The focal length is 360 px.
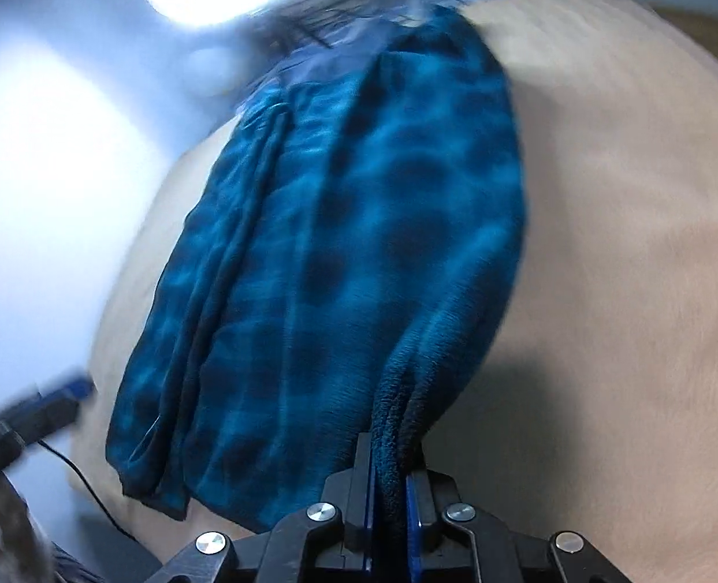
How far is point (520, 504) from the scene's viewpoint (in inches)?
4.86

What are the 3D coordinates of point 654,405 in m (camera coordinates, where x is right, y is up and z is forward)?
(0.131, -0.044, 0.112)

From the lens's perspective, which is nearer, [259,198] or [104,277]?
[259,198]

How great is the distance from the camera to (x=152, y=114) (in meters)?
0.715

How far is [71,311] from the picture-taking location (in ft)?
1.734

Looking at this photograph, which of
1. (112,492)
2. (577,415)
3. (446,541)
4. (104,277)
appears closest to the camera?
(446,541)

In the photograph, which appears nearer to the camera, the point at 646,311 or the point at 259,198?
the point at 646,311

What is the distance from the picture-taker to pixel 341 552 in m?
0.062

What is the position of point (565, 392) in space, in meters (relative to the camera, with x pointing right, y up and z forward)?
(0.094, -0.043, 0.139)

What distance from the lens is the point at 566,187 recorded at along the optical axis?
0.624 feet

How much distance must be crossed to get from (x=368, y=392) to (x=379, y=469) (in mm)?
76

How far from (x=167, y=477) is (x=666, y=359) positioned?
329 mm

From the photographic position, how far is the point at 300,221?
265 millimetres

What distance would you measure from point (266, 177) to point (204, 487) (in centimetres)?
27.9

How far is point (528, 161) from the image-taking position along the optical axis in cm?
21.3

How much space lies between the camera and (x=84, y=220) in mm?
569

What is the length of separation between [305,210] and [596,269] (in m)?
0.200
